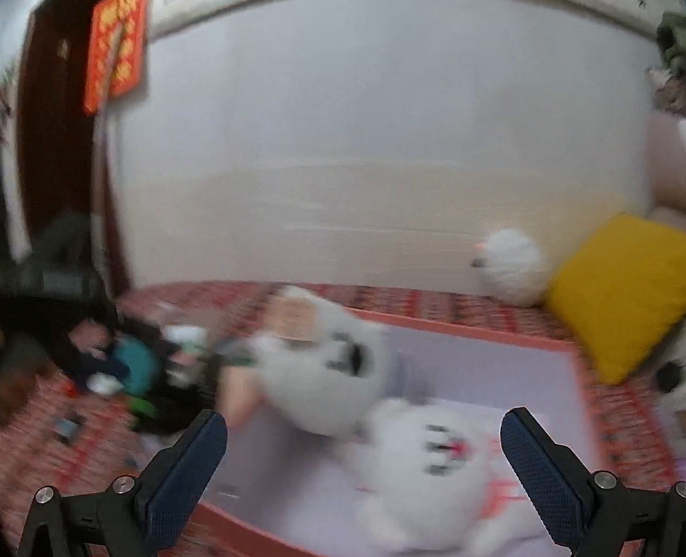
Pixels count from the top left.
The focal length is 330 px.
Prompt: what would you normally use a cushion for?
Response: it's for leaning or sitting on to get more comfortable.

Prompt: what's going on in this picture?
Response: a gripper is pointed at an open box with soft toys in it, sitting on a patterned cloth in front of a pale wall.

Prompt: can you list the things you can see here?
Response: there are white plush toys, an open box, a cushion, a patterned cloth, a pile of clutter and a red wall decoration.

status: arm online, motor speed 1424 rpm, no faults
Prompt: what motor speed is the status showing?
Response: 1424 rpm

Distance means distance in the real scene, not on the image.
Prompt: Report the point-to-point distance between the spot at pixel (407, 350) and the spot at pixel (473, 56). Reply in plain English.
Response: I'd say 718 mm.

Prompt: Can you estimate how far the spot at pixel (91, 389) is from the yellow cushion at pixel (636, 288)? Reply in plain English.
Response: 1089 mm

